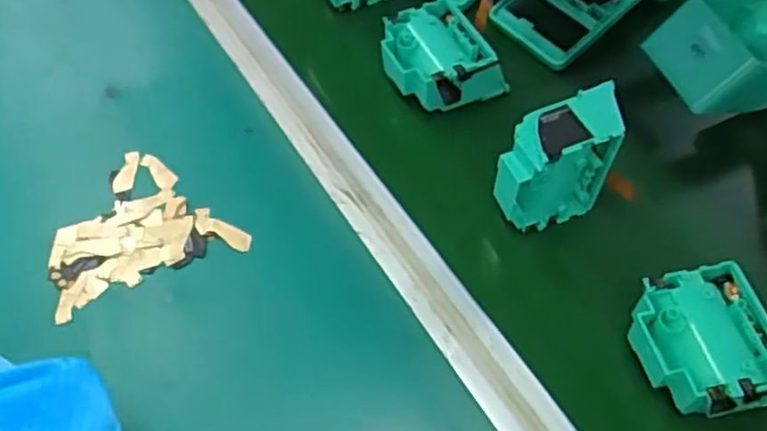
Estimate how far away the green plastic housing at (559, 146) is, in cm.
41.5
